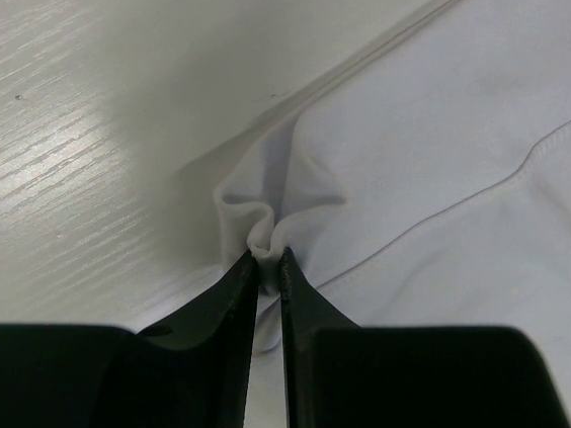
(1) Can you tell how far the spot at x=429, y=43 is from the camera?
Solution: Approx. 0.137m.
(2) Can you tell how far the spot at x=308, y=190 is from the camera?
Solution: Approx. 0.149m.
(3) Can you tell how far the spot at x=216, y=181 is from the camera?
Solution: Approx. 0.137m.
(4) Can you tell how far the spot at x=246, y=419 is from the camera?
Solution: Approx. 0.185m.
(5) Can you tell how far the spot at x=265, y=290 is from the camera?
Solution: Approx. 0.152m.
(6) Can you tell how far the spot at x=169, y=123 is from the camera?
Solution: Approx. 0.126m.
